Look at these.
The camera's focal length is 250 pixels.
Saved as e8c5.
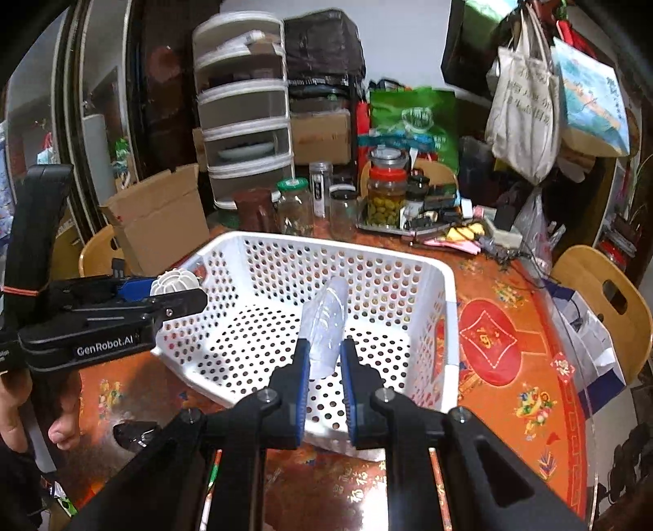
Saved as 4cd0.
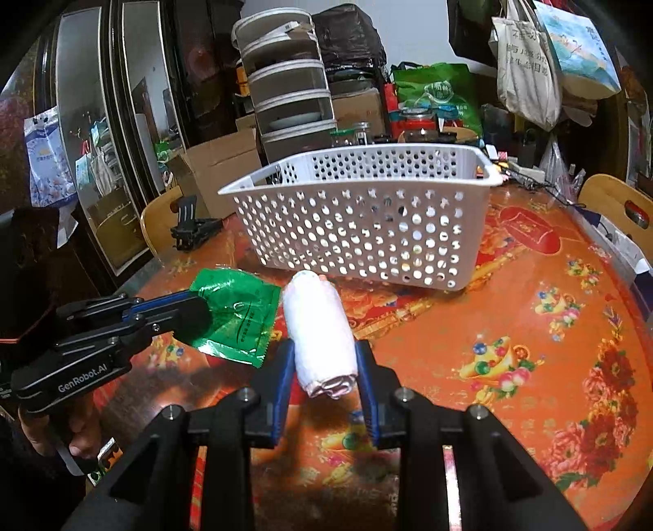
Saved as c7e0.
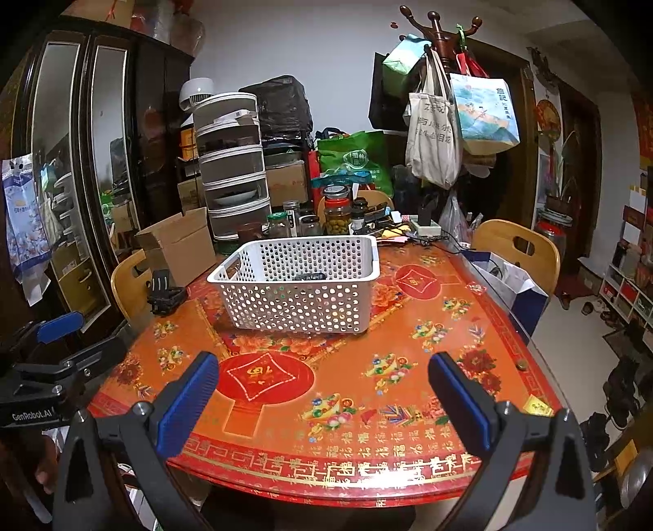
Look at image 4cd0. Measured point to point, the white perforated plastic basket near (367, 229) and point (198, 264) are 332 mm apart.
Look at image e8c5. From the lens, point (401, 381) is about 269 mm away.
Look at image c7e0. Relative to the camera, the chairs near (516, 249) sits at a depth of 669 mm.
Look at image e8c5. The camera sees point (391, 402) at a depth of 71 mm.
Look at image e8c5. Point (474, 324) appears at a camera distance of 339 mm.
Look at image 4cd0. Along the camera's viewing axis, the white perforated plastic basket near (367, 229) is 222 mm out.
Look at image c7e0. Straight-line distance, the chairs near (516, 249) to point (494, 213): 472 mm.
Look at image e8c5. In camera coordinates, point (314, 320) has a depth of 144 mm.
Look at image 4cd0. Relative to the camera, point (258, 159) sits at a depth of 619 mm.
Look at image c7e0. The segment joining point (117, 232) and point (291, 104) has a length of 1591 mm.
